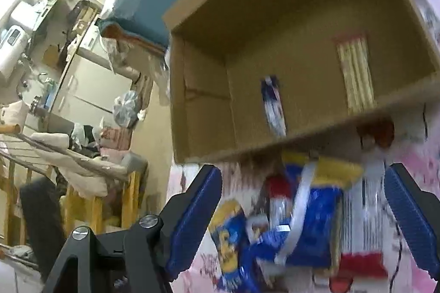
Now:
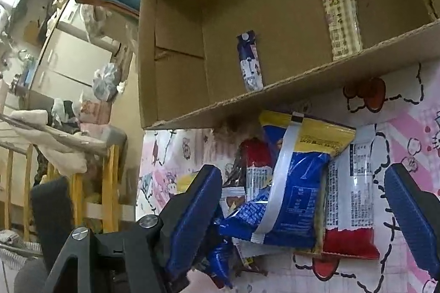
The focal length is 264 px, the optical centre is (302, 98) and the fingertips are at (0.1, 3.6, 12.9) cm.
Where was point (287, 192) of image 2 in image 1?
[306, 220]
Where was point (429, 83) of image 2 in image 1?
[433, 123]
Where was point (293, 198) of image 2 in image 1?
[312, 226]
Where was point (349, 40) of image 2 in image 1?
[362, 86]
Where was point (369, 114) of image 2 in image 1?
[380, 151]
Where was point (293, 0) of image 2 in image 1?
[311, 47]
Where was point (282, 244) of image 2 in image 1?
[302, 265]
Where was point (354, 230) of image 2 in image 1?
[365, 253]
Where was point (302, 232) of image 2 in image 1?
[319, 255]
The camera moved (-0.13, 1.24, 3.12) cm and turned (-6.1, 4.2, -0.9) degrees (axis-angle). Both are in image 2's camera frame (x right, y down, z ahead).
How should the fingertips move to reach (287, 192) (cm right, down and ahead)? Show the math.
Same point in image 1: (306, 220)
Lens distortion: too large to triangulate
Depth ≈ 16.6 cm
Right of the camera ≈ -1.0 cm
Down from the camera ≈ 6.1 cm
Offset = (right, down, depth) - fingertips = (-1.0, 6.1, 16.6) - (0.1, 3.6, 12.9) = (-1.1, 2.5, 3.7) cm
Between the fingers? no
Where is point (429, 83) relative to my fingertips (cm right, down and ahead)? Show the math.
Same point in image 1: (433, 123)
Lens distortion: too large to triangulate
Depth ≈ 19.5 cm
Right of the camera ≈ 10.2 cm
Down from the camera ≈ -1.2 cm
Offset = (right, down, depth) - fingertips = (10.2, -1.2, 19.5) - (0.1, 3.6, 12.9) = (10.1, -4.8, 6.6) cm
Between the fingers? no
